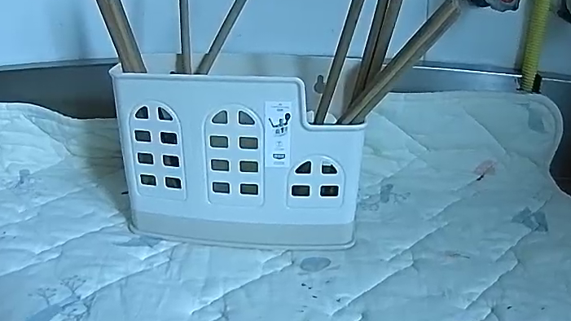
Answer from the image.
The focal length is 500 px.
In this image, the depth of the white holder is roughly 37.2 centimeters.
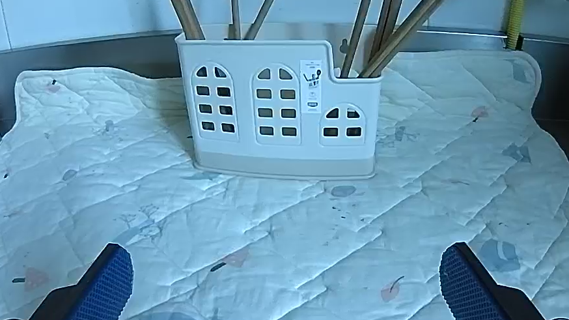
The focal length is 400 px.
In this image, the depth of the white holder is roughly 37.1 centimeters.
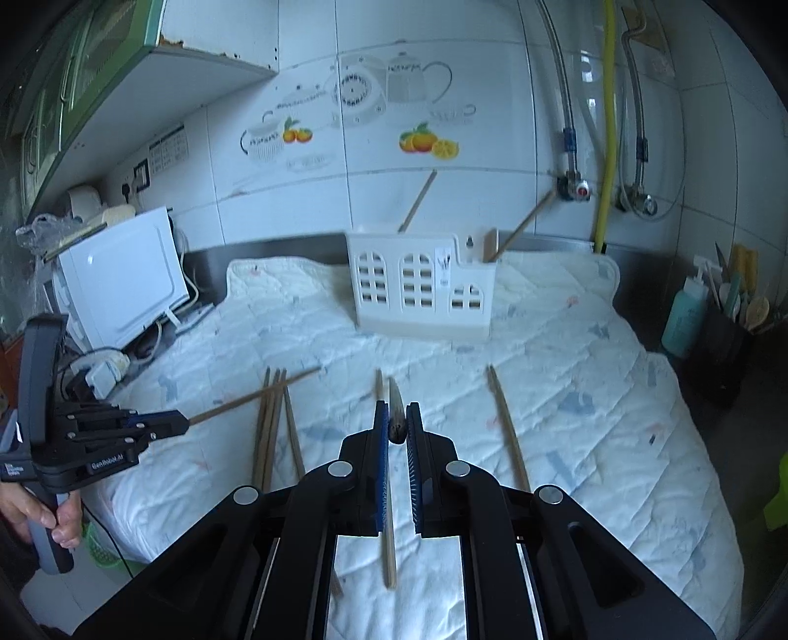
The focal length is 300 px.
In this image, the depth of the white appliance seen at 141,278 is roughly 47.1 centimeters.
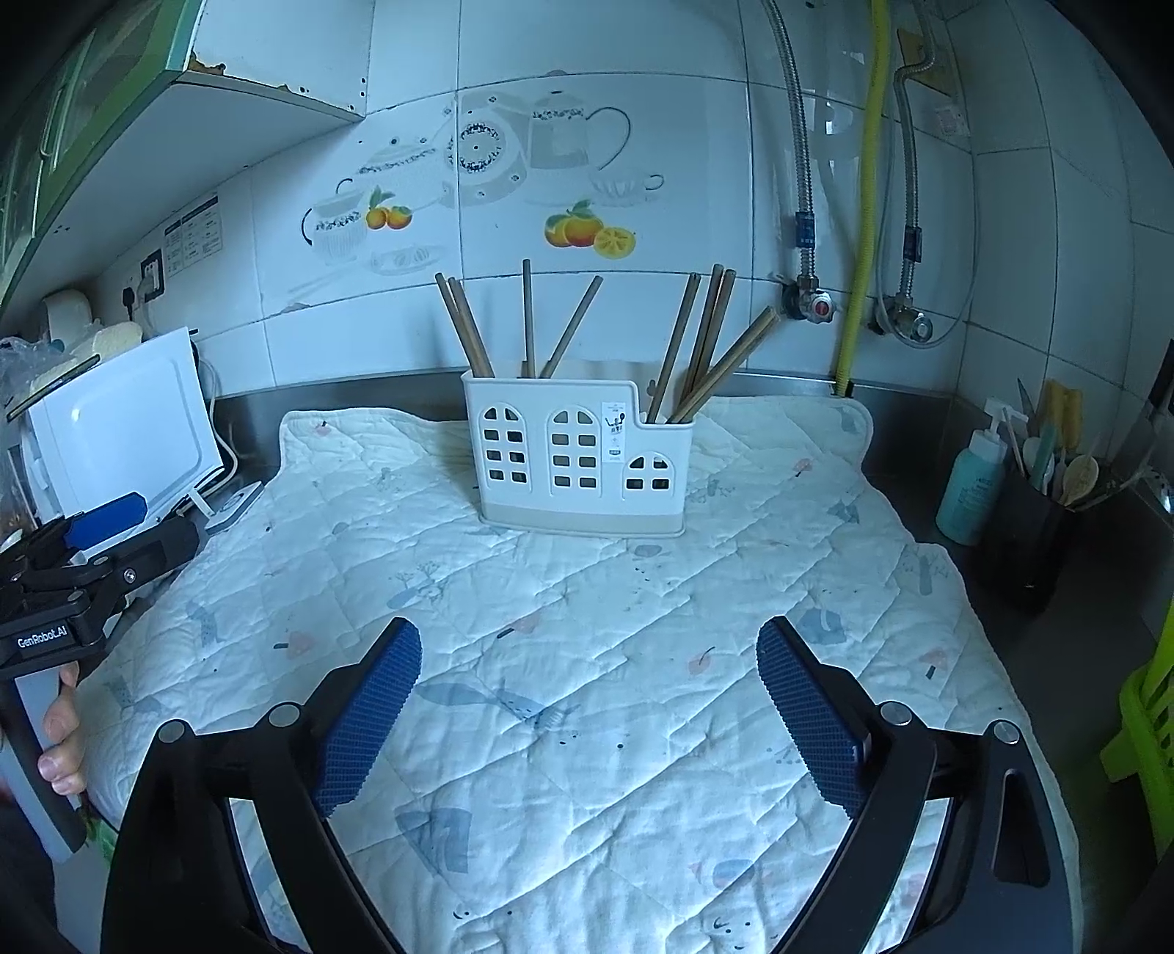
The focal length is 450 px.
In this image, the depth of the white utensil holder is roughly 37.3 centimeters.
